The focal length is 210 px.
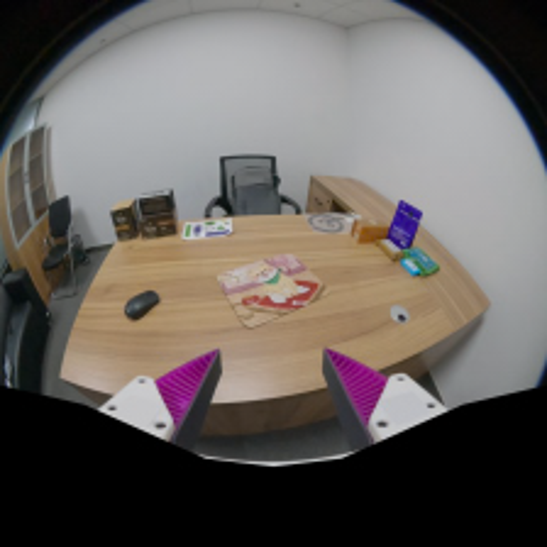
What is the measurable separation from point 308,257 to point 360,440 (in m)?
0.653

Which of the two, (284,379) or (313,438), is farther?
(313,438)

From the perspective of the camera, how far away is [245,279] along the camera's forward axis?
1.947 feet

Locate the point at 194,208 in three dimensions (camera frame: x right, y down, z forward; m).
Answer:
(-0.761, -0.607, 1.881)

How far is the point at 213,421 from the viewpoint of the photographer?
1.542 feet

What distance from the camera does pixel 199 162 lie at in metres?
1.619

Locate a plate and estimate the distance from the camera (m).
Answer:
(333,223), 0.911 m

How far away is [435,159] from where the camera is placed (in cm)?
84.8

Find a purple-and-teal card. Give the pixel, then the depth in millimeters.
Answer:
[406, 225], 748 millimeters

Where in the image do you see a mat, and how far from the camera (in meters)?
[269, 286], 0.578 meters

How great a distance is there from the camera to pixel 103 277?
547 mm

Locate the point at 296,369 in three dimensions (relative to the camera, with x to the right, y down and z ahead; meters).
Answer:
(0.047, 0.199, 0.404)

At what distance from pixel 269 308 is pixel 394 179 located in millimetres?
1392

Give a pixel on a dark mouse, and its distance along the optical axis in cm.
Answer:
[140, 304], 45.8 cm

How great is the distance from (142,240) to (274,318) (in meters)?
0.604

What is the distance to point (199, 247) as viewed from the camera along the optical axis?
27.54 inches

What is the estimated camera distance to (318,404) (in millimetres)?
484

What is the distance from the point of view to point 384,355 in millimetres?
433

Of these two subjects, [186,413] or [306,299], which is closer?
[186,413]

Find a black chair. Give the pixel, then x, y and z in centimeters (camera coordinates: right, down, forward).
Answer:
(250, 186), at (-15.9, -57.7, 135.9)

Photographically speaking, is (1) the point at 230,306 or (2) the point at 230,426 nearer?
(1) the point at 230,306

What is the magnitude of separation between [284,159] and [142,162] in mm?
1317
